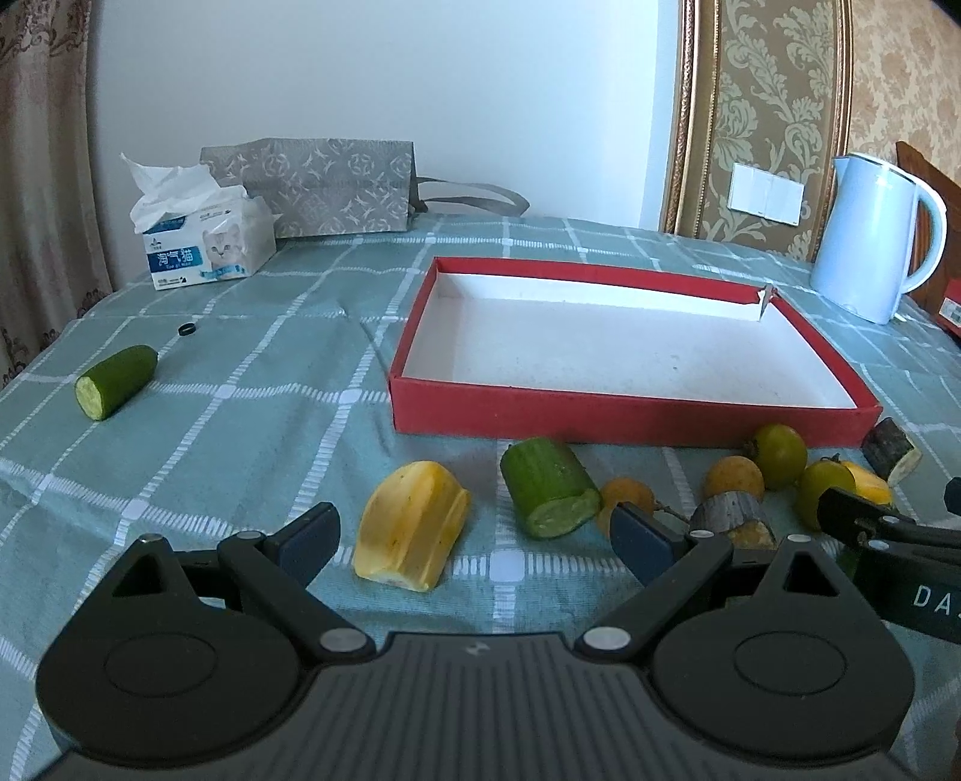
I'm about to grab the yellow fruit chunk. How wide is it?
Options: 1.4 cm | 2.3 cm | 5.9 cm | 3.7 cm
=> 3.7 cm
How far is the tissue box located at (202, 245) from me, looking through this camera?
Options: 20.9 cm | 37.8 cm
=> 37.8 cm
What is the distance between the camera and the shallow red box located at (624, 416)?
Options: 21.0 cm | 12.2 cm | 36.1 cm | 62.1 cm
=> 21.0 cm
